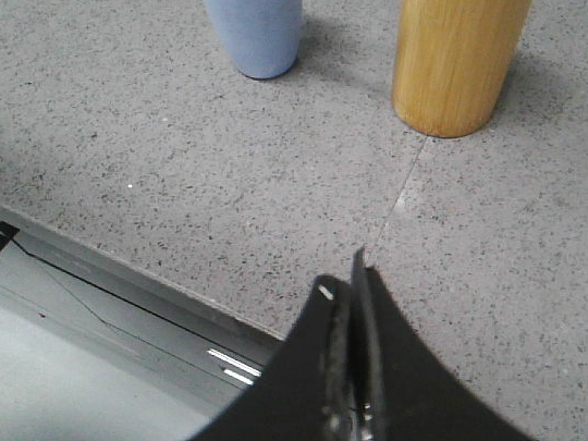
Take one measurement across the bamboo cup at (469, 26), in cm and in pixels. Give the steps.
True span ≈ 7.4 cm
Edge pixels: (400, 20), (519, 32)
Span in the image = √((519 − 400)² + (32 − 20)²) = 120 px
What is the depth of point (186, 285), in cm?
33.8
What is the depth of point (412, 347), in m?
0.083
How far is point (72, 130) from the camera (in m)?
0.415
